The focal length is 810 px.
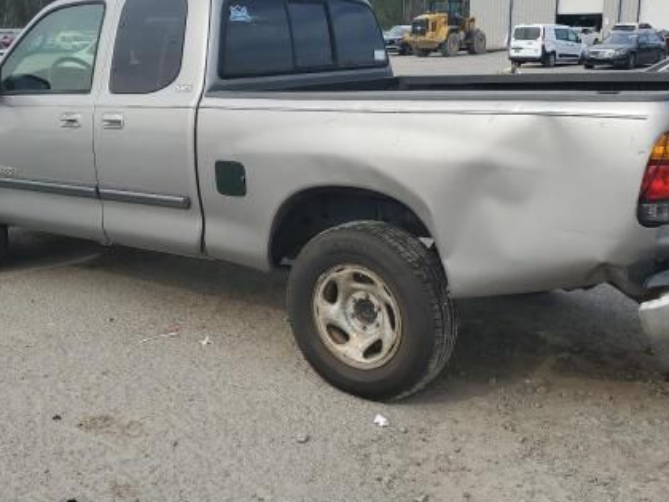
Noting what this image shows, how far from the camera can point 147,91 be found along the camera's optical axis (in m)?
4.31

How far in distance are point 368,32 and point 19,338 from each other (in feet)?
9.46

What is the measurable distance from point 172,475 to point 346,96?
1.75m

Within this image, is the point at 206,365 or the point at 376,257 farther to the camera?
the point at 206,365

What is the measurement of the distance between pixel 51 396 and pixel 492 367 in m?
2.15

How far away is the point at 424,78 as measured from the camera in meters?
5.34

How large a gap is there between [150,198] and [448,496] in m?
2.26

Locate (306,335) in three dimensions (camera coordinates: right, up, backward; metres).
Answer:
(-0.13, -0.40, -3.85)

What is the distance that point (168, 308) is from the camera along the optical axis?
5.02 metres

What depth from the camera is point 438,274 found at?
3515mm

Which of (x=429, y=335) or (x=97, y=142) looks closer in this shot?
(x=429, y=335)

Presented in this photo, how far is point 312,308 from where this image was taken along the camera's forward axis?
12.5 feet

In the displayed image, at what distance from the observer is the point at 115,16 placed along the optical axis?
14.8 ft

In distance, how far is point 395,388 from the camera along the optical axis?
11.9 ft

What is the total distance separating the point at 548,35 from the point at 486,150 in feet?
109

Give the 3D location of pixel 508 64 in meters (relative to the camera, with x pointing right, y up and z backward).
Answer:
(8.12, 8.68, -37.76)

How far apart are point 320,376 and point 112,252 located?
113 inches

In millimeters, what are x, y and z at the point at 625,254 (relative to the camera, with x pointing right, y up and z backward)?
(1085, -10, -3085)

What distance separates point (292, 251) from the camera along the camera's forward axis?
169 inches

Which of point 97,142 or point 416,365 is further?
point 97,142

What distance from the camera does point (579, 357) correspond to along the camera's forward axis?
14.0 ft
